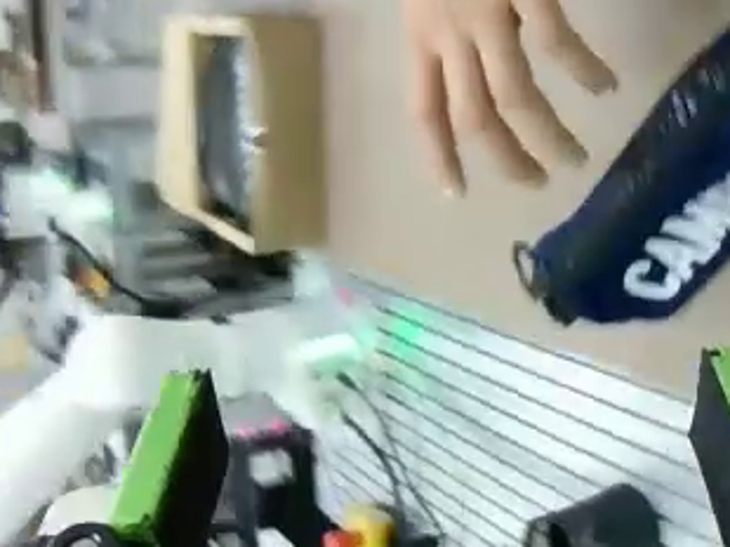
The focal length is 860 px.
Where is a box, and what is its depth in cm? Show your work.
Location: (281, 218)
Edges: (240, 17), (240, 248)
Size in the image = 248 - 17 = 231 px
Real size ≈ 24.8 cm
Depth = focal length · real size / size in the image = 860 · 24.8 / 231 = 92.3 cm
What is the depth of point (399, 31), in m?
0.756
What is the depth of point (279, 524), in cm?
245.6
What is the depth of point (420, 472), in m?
1.074
